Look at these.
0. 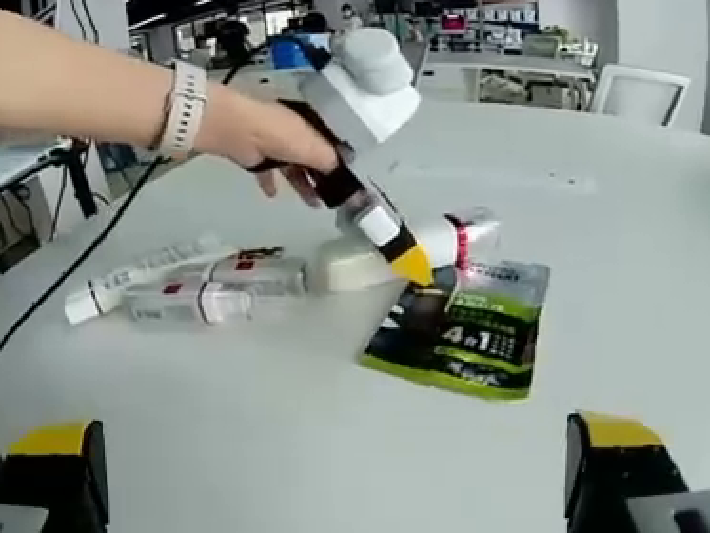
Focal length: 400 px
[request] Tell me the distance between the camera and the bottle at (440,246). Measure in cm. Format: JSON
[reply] {"result_cm": 34.1}
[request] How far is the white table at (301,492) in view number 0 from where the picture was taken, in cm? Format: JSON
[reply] {"result_cm": 19.1}
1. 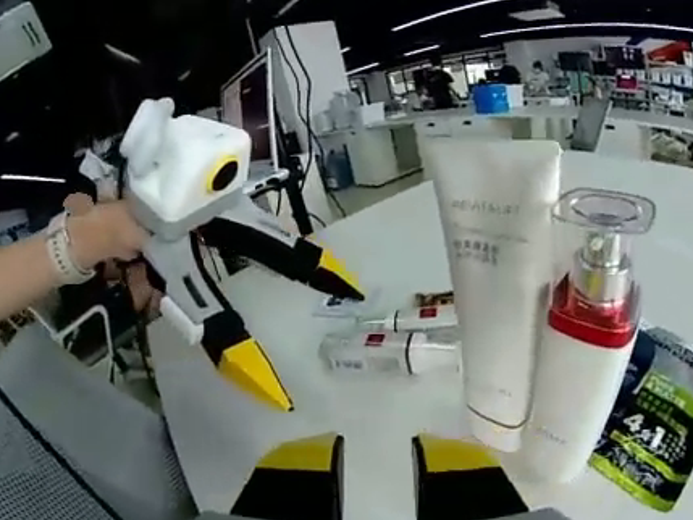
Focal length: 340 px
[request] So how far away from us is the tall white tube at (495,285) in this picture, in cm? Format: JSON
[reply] {"result_cm": 13.6}
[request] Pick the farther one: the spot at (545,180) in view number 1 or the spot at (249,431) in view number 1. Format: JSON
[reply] {"result": "spot at (249,431) in view number 1"}
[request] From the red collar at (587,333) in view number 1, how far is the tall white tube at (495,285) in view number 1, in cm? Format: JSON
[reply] {"result_cm": 4.6}
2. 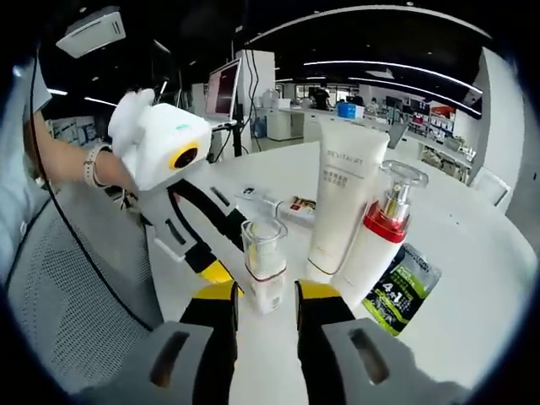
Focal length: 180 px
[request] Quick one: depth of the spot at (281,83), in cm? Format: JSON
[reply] {"result_cm": 477.5}
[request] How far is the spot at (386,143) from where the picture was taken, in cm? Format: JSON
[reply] {"result_cm": 10.1}
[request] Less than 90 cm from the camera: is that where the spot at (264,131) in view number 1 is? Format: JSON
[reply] {"result": true}
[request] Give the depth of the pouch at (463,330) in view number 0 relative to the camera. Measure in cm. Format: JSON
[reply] {"result_cm": 28.2}
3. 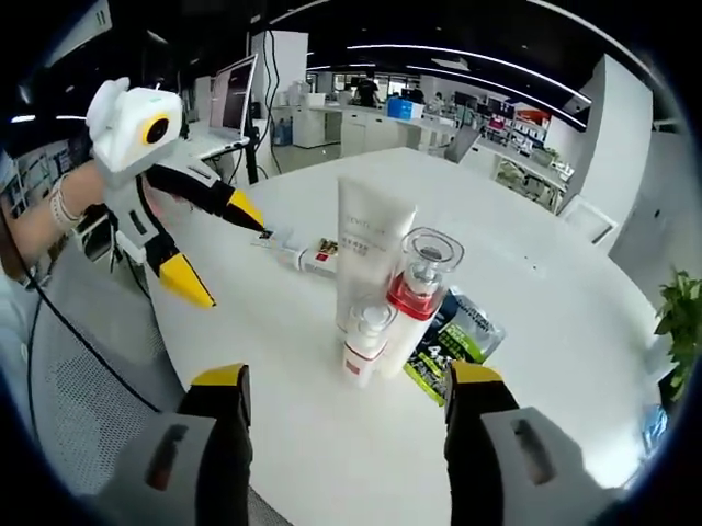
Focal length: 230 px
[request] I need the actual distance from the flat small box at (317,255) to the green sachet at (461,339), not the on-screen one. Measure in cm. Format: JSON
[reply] {"result_cm": 23.2}
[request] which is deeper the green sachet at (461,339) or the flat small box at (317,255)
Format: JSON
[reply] {"result": "flat small box"}
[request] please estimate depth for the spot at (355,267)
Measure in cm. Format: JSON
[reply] {"result_cm": 17.9}
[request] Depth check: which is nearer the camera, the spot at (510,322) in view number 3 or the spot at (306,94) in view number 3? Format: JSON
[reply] {"result": "spot at (510,322) in view number 3"}
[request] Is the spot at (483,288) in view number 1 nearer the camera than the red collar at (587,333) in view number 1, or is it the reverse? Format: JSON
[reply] {"result": "red collar at (587,333) in view number 1"}
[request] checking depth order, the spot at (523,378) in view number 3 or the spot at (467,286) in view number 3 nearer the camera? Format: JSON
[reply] {"result": "spot at (523,378) in view number 3"}
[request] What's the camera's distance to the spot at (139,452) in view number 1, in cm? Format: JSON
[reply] {"result_cm": 24.4}
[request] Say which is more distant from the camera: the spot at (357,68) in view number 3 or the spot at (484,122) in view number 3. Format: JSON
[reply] {"result": "spot at (357,68) in view number 3"}
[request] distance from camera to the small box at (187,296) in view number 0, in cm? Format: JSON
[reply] {"result_cm": 30.7}
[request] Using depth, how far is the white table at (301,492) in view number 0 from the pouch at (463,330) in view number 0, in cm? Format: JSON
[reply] {"result_cm": 15.9}
